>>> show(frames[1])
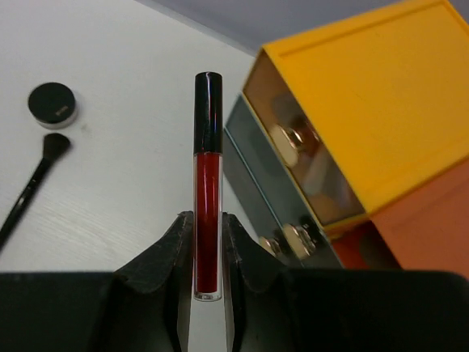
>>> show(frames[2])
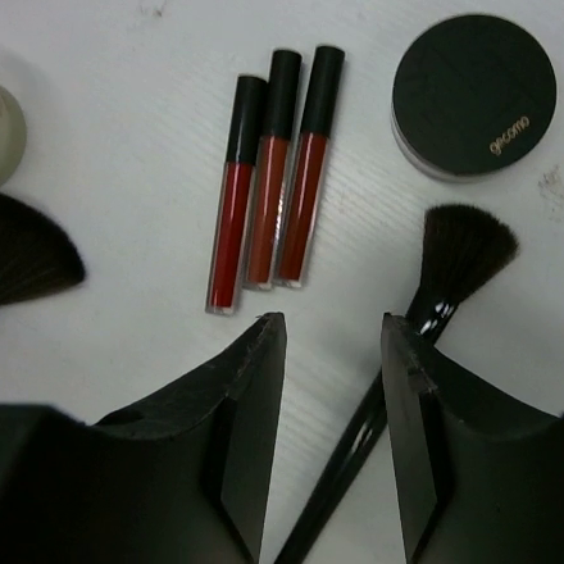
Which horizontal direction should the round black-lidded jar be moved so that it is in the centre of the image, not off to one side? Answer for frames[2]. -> Left
